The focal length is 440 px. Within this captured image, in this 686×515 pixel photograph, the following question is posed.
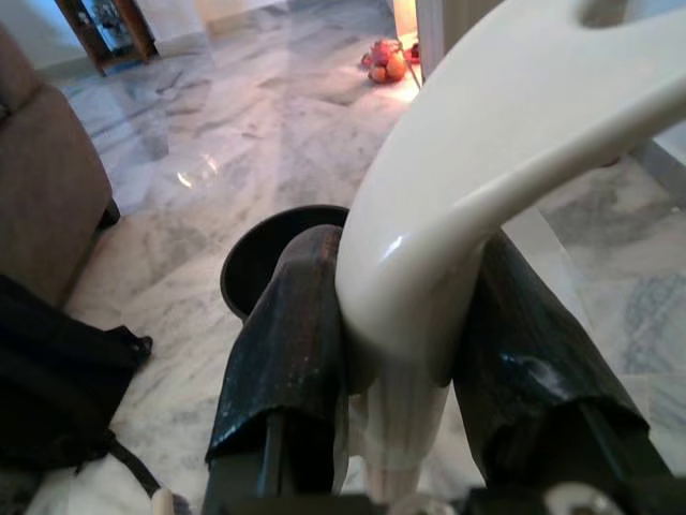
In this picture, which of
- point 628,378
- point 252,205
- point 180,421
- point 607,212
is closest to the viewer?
point 628,378

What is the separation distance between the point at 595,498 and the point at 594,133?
59 mm

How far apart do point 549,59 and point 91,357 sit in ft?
3.440

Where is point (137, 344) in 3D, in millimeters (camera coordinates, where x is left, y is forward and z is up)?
(482, 1013, -222)

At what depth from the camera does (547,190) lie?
80 millimetres

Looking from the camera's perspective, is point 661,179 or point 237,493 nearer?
point 237,493

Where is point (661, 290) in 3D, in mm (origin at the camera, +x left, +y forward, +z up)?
(-633, 863, -81)

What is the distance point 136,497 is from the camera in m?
0.810

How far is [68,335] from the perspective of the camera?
0.900 meters

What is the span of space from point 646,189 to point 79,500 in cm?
141.3

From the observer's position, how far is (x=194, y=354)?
100.0 centimetres

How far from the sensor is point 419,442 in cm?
10.8

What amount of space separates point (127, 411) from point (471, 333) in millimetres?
1053

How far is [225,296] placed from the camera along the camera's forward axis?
0.713m

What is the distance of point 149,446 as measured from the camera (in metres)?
0.869

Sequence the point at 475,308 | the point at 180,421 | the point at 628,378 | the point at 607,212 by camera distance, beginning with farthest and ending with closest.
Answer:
the point at 607,212 > the point at 180,421 > the point at 628,378 > the point at 475,308

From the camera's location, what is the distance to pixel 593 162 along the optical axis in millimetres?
77

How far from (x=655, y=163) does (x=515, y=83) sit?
122.9 cm

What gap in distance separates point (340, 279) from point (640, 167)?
130.1 cm

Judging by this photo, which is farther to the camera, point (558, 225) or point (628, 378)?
point (558, 225)

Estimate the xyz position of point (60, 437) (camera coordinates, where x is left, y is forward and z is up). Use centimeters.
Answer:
(54.6, 83.4, -36.1)

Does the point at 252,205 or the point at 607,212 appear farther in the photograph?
the point at 252,205

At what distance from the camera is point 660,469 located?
77 mm
